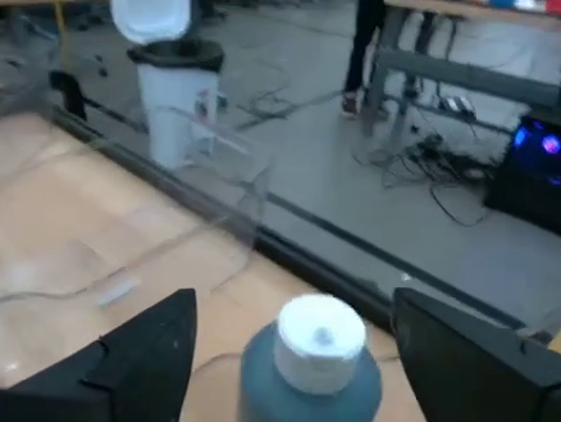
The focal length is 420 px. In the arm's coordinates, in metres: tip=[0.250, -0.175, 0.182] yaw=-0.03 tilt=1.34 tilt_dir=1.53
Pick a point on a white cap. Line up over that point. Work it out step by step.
White cap: pixel (320, 326)
Spot straight below the gripper: (284, 379)
Error right in the picture: about 0.012 m
Error up in the picture: about 0.010 m
Picture right, in the arm's axes = (cos(yaw), sin(yaw)) = (cos(-0.03), sin(-0.03)) = (1.000, -0.030)
Picture up, in the arm's axes = (-sin(yaw), cos(yaw)) = (0.030, 1.000)
Move = error right * picture right + error up * picture up = 0.012 * (1.000, -0.030) + 0.010 * (0.030, 1.000) = (0.012, 0.010) m
Goal = tip + move = (0.250, -0.175) + (0.012, 0.010) = (0.262, -0.165) m
Length of the move = sqrt(0.012^2 + 0.010^2) = 0.016 m
Lined up before moving (within 0.02 m)? 0.016 < 0.02, so yes
